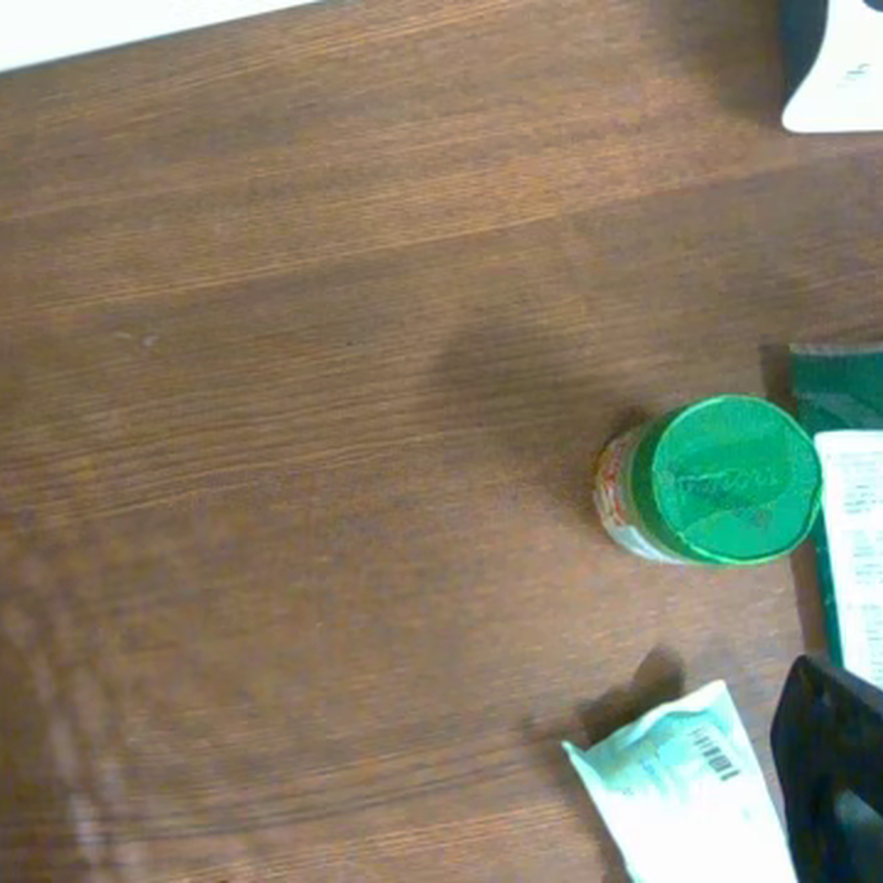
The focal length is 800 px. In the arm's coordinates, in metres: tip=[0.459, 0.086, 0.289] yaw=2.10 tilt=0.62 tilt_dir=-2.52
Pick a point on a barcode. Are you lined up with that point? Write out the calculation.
Barcode: pixel (722, 764)
Where the gripper would land, going straight down: (364, 611)
Offset right in the picture ≈ 0.154 m
Offset up in the picture ≈ -0.062 m
Picture right, in the arm's axes = (cos(yaw), sin(yaw)) = (cos(2.10), sin(2.10)) = (-0.505, 0.863)
Picture up, in the arm's axes = (-sin(yaw), cos(yaw)) = (-0.863, -0.505)
Move = offset right × picture right + offset up × picture up = 0.154 × (-0.505, 0.863) + (-0.062) × (-0.863, -0.505) = (-0.024, 0.164) m
New position = tip + move = (0.459, 0.086) + (-0.024, 0.164) = (0.435, 0.250) m
Length of the move = √((-0.024)² + 0.164²) = 0.166 m
Lined up (within 0.02 m)? 0.166 ≥ 0.02, so no
